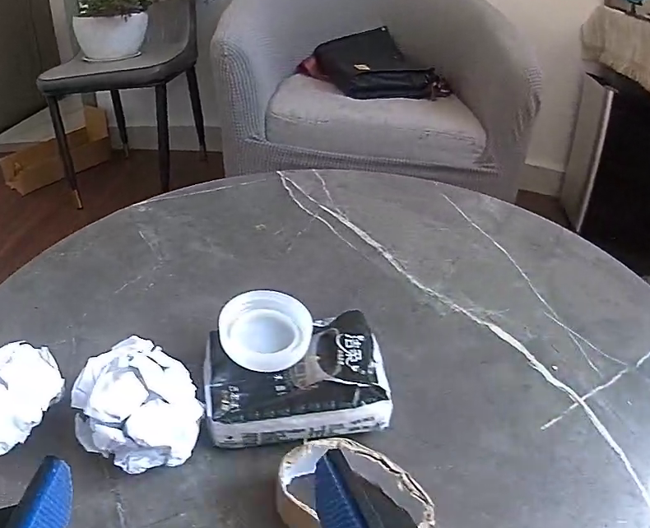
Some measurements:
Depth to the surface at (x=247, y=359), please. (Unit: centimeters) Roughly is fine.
Maybe 21 cm.

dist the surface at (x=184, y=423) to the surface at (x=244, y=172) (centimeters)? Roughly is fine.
About 99 cm apart.

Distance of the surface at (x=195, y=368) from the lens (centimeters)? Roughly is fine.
Looks like 23 cm.

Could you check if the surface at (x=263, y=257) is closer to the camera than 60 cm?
Yes

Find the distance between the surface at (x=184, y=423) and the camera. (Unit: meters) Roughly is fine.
I'd say 0.17 m.

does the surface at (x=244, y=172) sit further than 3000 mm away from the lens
No

